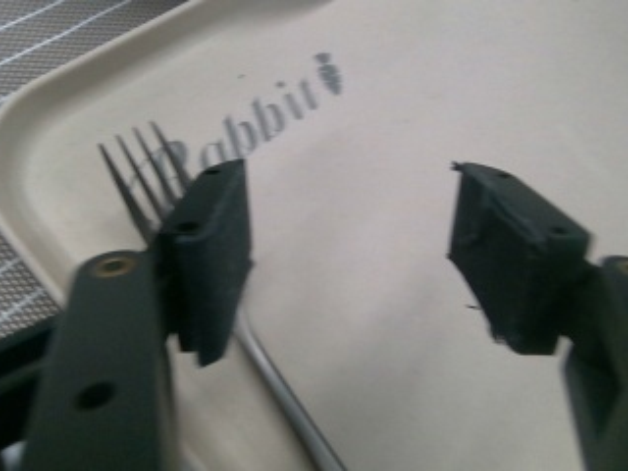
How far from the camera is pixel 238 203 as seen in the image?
0.099m

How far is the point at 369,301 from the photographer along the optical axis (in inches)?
5.90

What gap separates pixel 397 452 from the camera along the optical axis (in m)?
0.138

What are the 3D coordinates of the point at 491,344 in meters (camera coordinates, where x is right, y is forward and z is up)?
(0.065, 0.154, -0.040)

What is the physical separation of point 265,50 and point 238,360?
118 millimetres

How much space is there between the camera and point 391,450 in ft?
0.450

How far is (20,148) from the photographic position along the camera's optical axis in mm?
139

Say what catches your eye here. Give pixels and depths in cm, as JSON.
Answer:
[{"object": "metal fork", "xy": [142, 175], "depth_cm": 14.6}]

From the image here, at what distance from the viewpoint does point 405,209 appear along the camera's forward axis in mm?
162

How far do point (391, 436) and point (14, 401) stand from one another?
0.109 m

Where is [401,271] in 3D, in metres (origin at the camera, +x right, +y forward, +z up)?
(0.032, 0.155, -0.013)

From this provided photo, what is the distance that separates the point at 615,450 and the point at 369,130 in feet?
0.434

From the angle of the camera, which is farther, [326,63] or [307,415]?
[326,63]

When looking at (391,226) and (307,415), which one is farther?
(391,226)

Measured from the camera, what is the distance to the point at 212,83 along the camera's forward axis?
16.1 cm

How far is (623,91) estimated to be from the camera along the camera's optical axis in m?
0.204

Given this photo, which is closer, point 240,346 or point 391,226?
point 240,346

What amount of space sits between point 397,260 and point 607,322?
0.089 metres
